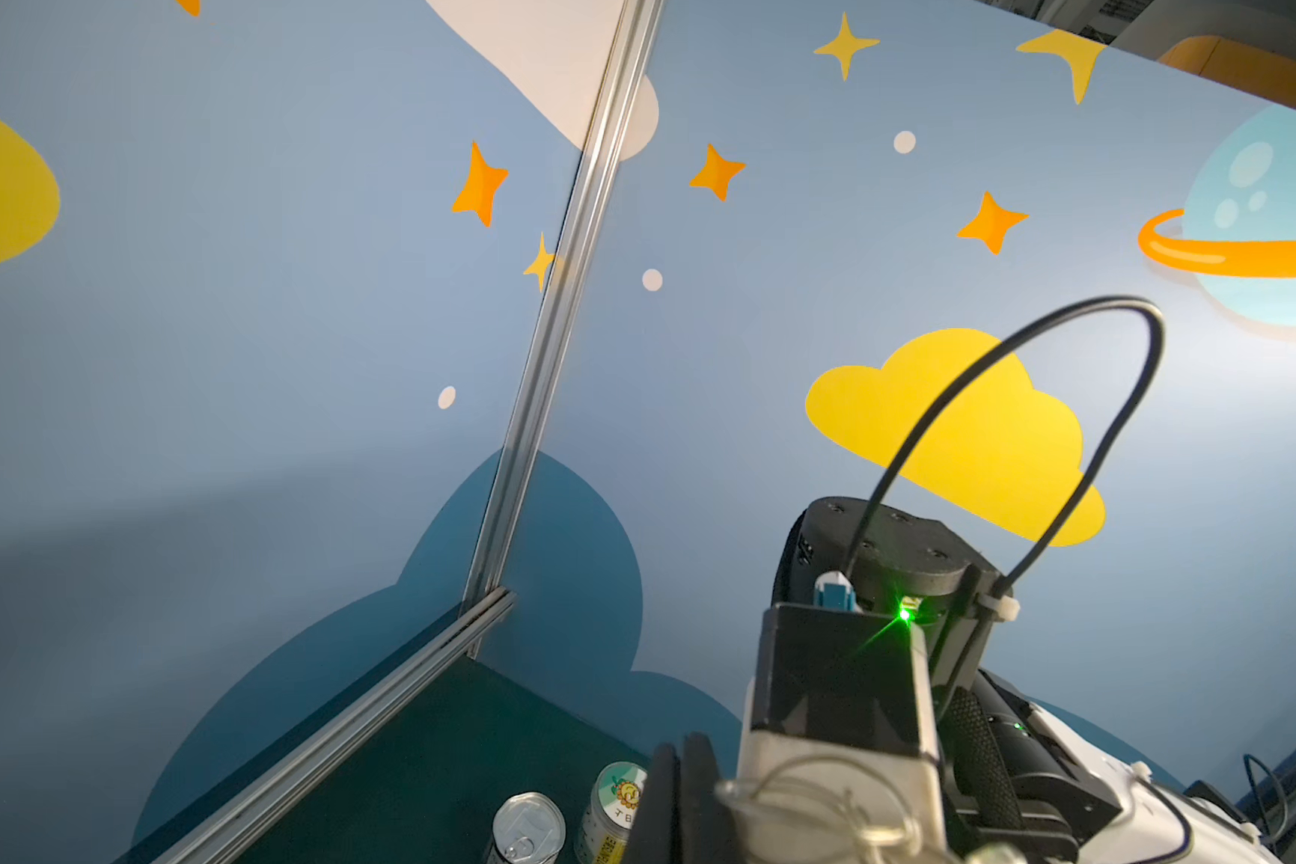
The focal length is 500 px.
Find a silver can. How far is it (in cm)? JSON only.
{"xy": [527, 830], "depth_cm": 51.4}
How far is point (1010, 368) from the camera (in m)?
0.55
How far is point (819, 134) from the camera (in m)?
0.54
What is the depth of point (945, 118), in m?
0.52
